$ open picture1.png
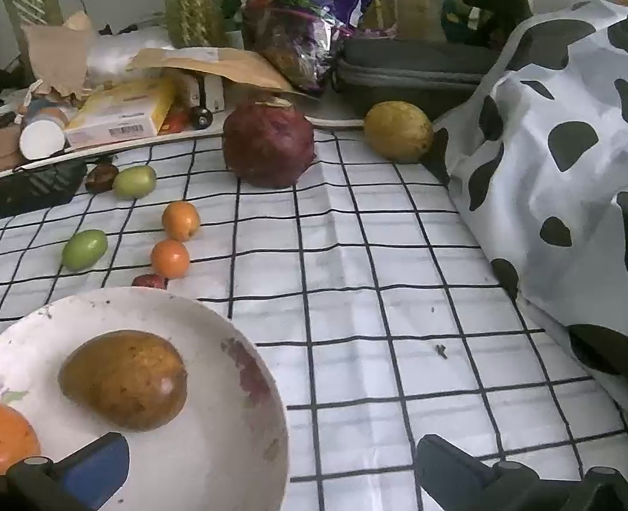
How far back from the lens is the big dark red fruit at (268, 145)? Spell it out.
thirteen inches
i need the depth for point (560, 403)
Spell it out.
eight inches
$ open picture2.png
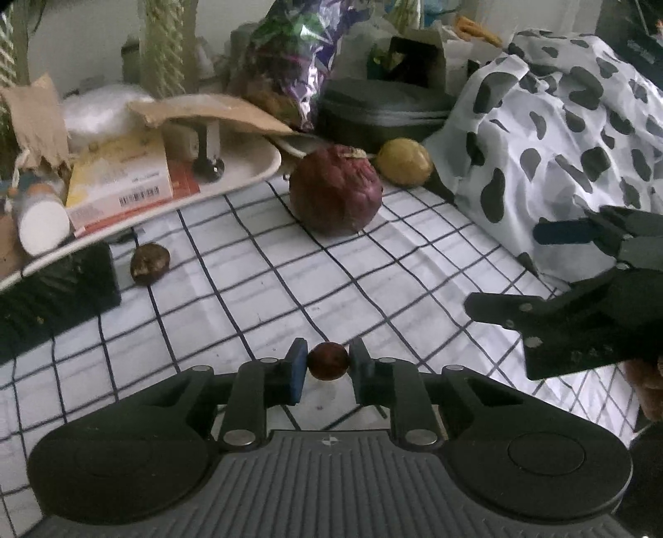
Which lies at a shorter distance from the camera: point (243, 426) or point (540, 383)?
point (243, 426)
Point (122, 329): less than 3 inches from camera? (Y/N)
N
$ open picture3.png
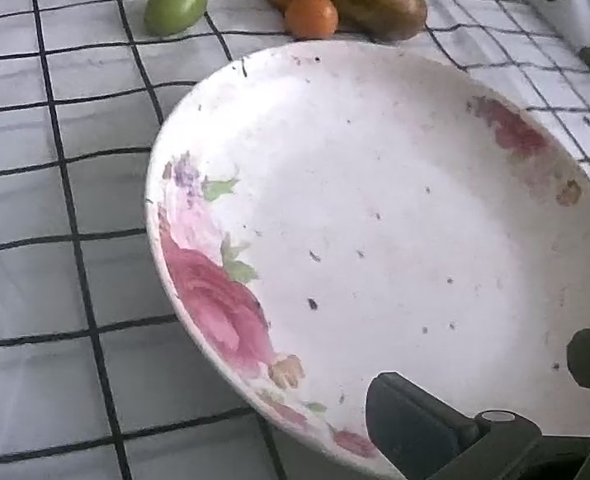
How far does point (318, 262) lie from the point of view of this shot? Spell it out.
nine inches
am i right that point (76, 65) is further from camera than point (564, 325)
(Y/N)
Y
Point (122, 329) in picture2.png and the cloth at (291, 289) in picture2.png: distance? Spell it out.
five inches
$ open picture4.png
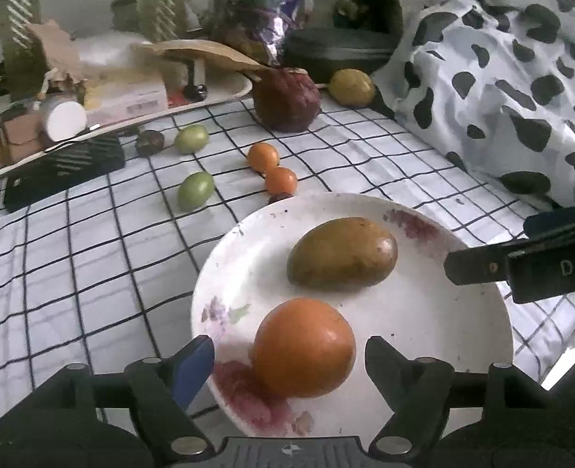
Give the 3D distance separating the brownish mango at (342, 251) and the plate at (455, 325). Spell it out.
four inches
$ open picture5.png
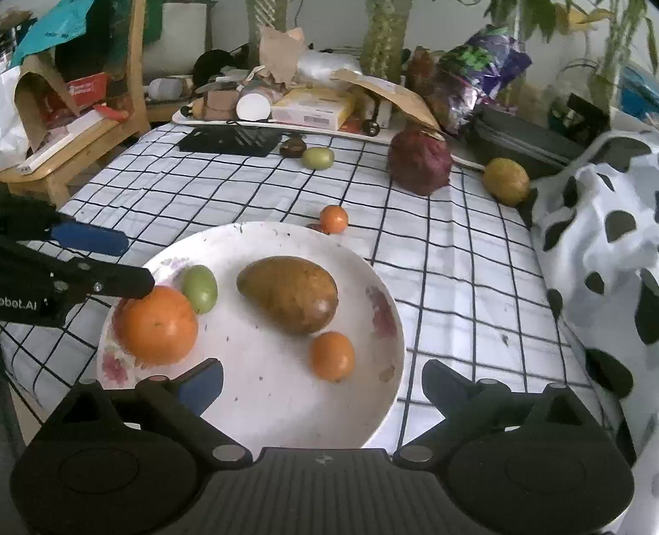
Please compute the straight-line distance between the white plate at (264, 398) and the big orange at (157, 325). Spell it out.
three inches
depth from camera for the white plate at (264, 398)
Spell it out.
seven inches
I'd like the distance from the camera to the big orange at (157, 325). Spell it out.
six inches
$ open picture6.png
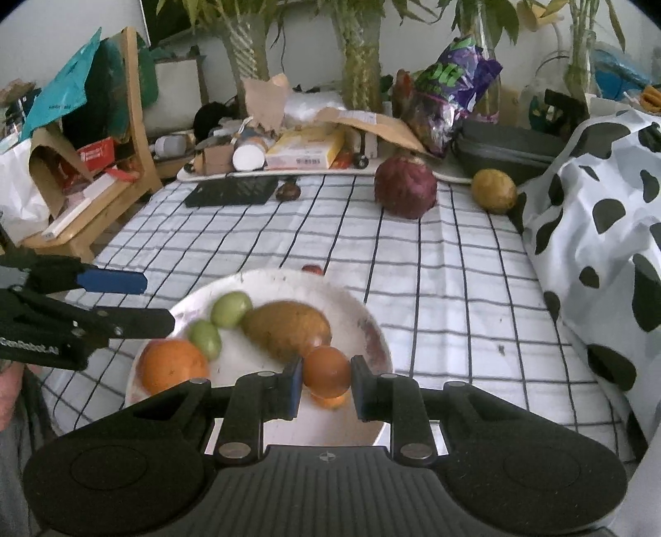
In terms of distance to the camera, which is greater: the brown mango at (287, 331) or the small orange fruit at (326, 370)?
the brown mango
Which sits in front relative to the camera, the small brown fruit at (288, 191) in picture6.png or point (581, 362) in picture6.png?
point (581, 362) in picture6.png
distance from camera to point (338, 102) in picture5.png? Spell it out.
eighteen inches
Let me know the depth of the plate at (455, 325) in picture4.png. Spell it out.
eight inches
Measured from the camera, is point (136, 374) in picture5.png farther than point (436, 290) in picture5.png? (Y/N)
N
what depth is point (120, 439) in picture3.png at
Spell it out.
seven inches
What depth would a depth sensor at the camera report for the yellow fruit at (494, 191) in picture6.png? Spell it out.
thirteen inches
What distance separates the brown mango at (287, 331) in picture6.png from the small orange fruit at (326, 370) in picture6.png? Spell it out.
three inches
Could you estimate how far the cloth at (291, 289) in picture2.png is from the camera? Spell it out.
nine inches
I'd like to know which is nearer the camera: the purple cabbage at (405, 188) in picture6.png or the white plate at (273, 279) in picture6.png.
the white plate
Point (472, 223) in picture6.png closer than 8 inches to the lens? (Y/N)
N
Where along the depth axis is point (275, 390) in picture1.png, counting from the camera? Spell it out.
seven inches
